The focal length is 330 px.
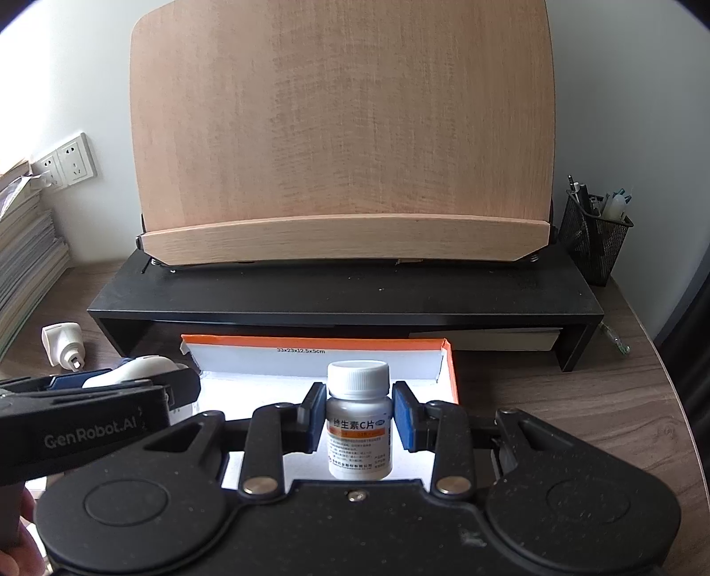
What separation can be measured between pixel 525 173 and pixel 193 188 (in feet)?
0.950

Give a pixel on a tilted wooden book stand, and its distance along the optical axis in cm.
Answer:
(341, 133), 23.3 cm

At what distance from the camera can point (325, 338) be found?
0.253 m

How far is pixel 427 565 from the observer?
0.038m

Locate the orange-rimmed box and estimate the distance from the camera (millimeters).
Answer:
(311, 344), 256 millimeters

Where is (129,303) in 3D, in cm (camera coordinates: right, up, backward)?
(-22.0, 0.7, -26.6)

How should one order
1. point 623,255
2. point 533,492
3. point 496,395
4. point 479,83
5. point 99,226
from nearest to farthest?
point 533,492 < point 479,83 < point 496,395 < point 623,255 < point 99,226

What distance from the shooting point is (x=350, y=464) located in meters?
0.126

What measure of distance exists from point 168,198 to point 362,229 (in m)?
0.191

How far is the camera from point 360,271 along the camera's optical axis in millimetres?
268

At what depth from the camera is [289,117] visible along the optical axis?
0.750 feet

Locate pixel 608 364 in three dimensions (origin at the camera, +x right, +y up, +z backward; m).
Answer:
(0.257, -0.056, -0.263)

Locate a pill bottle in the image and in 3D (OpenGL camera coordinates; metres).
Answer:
(359, 425), at (0.001, -0.045, -0.124)

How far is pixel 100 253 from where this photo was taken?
48.6 cm

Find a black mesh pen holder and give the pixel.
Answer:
(593, 239)

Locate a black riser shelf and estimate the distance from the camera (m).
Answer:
(337, 301), 0.247 m

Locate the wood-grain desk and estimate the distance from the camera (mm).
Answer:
[577,398], 243 mm

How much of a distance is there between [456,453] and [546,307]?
0.204 m

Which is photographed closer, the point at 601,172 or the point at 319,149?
the point at 319,149

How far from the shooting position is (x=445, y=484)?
0.186ft

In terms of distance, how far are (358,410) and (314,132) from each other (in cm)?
21.3

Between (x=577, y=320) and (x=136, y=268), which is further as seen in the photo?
(x=136, y=268)

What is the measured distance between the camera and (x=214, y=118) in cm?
23.1
